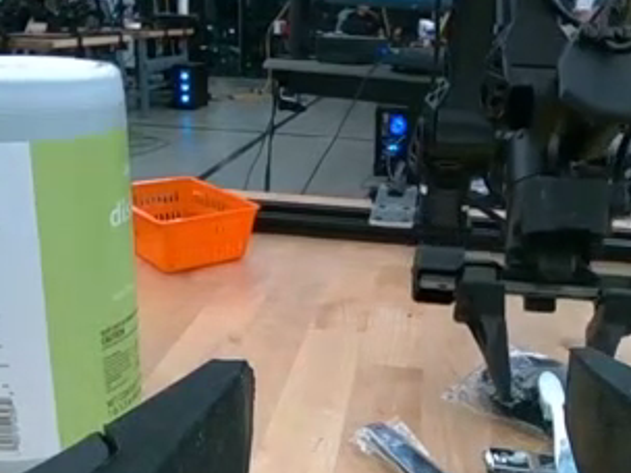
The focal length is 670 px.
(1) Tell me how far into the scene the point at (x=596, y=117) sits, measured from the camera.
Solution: Approx. 0.391m.
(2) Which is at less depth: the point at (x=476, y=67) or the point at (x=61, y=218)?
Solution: The point at (x=61, y=218).
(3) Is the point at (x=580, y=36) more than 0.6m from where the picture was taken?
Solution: No.
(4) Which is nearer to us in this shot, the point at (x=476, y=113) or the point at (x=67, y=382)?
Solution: The point at (x=67, y=382).
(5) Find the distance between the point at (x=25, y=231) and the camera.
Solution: Approx. 0.319m.
